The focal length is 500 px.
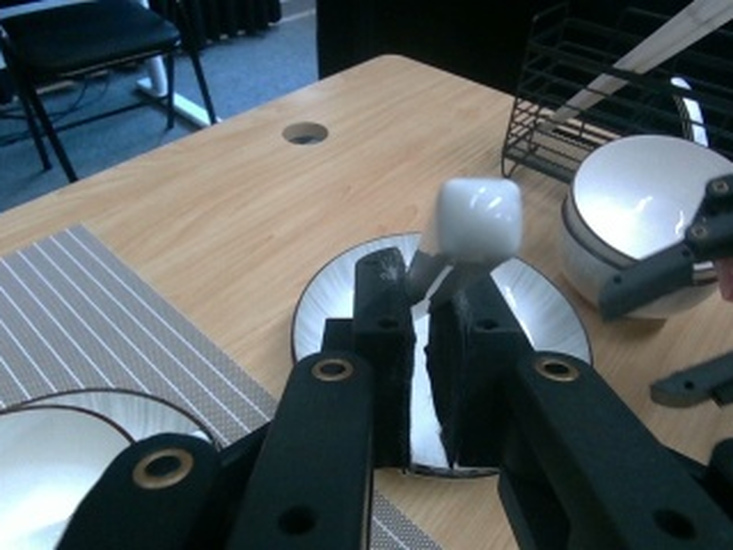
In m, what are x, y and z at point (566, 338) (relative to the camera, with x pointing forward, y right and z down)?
(0.308, 0.125, 0.039)

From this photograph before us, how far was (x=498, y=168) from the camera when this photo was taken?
0.50 m

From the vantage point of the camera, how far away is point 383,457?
3.28 inches

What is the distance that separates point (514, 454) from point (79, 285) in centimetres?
37.5

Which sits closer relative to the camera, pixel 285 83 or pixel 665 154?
pixel 665 154

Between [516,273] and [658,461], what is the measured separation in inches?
11.85

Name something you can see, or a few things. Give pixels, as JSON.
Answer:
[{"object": "white spoon", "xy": [468, 225]}]

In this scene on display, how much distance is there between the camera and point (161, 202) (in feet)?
1.46

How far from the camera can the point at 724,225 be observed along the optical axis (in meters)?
0.20

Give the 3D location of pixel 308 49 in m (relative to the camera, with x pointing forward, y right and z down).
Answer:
(2.305, -0.271, -1.047)

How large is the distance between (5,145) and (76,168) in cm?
30.9

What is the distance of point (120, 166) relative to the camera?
0.48 metres

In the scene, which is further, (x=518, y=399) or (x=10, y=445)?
(x=10, y=445)

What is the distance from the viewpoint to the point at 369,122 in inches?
22.23

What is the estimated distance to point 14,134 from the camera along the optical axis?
1665mm

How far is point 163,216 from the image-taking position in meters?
0.43

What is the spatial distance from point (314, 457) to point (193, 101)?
6.809ft
